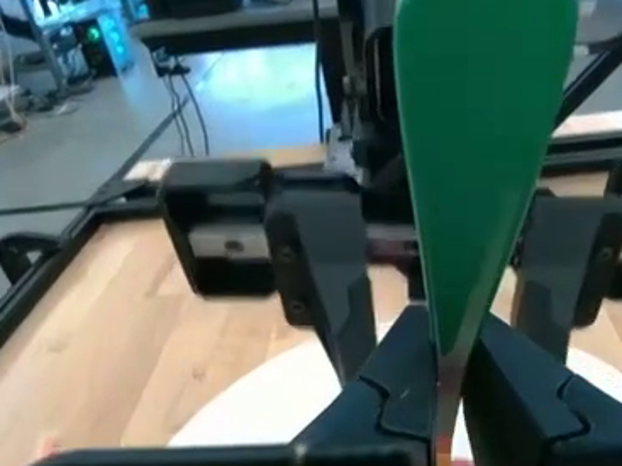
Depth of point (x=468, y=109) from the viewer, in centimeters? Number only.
6.1
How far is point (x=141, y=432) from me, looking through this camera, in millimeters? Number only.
417
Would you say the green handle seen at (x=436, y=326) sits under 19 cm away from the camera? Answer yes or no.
yes
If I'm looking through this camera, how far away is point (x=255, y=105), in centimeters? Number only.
354.7
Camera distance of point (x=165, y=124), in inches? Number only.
136.2
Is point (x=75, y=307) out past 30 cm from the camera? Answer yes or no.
yes
